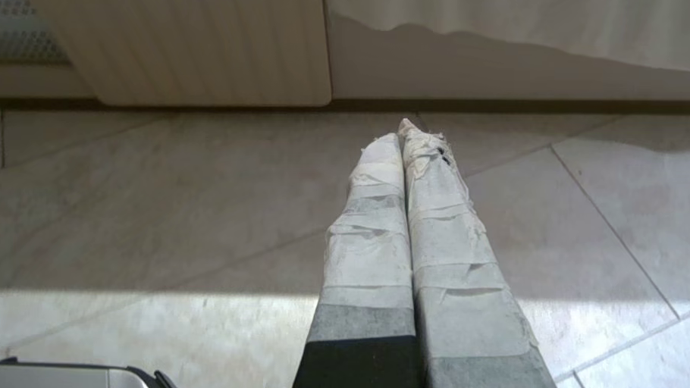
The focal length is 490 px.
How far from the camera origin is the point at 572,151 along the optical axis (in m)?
0.821

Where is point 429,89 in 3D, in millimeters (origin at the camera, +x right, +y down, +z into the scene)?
(145, -179, 820)

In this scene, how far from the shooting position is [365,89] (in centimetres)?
82.6

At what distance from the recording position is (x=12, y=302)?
744 millimetres

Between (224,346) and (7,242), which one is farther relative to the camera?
(7,242)

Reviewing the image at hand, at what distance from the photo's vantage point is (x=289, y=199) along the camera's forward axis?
0.805 meters

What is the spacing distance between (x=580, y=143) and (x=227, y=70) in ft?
2.014

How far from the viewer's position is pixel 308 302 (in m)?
0.719

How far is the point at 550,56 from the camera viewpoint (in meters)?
0.728

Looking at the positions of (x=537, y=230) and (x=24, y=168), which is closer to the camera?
(x=537, y=230)

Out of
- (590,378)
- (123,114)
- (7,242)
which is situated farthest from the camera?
(123,114)

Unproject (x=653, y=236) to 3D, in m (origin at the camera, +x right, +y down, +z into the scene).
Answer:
(0.484, 0.066, 0.737)

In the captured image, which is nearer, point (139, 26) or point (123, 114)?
point (139, 26)

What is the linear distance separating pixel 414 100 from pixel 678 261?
488mm

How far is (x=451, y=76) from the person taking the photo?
30.93 inches

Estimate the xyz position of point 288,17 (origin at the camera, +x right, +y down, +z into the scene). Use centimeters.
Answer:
(-8.0, -24.7, 67.1)

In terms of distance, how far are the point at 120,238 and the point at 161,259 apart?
0.085 meters

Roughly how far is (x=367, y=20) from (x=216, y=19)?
8.46 inches

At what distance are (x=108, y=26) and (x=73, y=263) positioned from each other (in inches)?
14.46

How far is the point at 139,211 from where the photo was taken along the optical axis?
810 millimetres

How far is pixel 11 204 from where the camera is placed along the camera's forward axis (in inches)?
32.74

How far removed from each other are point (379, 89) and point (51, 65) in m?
0.567

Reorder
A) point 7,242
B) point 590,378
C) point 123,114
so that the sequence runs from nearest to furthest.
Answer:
1. point 590,378
2. point 7,242
3. point 123,114
